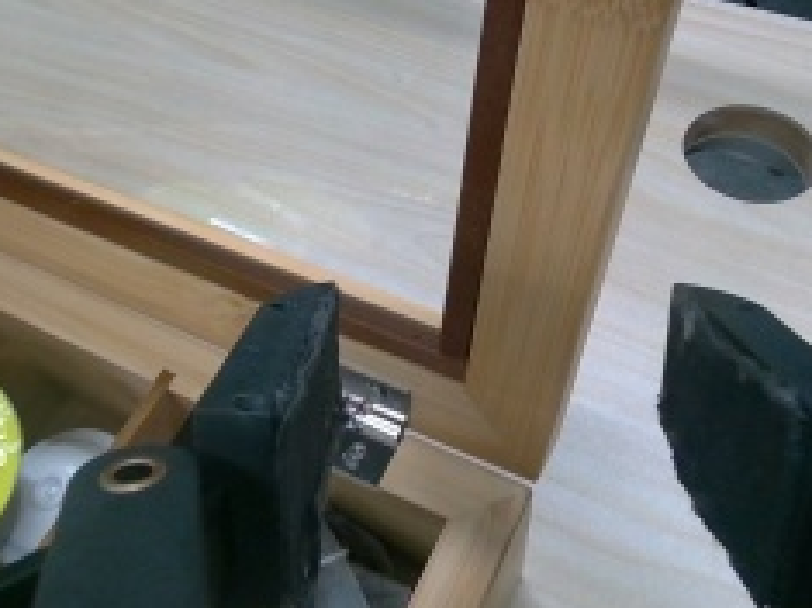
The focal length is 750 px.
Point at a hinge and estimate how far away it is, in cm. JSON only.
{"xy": [374, 402], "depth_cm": 15.3}
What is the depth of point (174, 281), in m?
0.161
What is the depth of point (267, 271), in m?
0.155
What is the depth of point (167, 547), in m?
0.056
